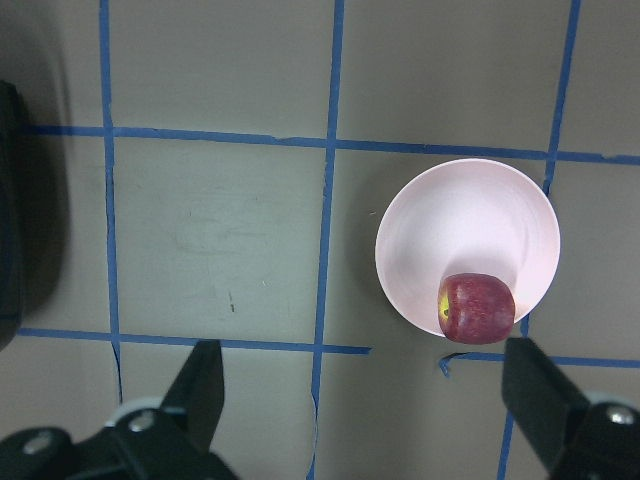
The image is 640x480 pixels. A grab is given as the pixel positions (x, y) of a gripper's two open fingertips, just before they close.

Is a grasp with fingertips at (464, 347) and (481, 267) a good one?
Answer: Yes

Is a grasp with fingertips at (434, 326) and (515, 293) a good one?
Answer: Yes

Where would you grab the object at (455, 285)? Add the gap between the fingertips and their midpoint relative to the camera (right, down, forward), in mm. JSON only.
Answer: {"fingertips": [[460, 346], [491, 269]], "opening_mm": 89, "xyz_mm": [154, 73, 488]}

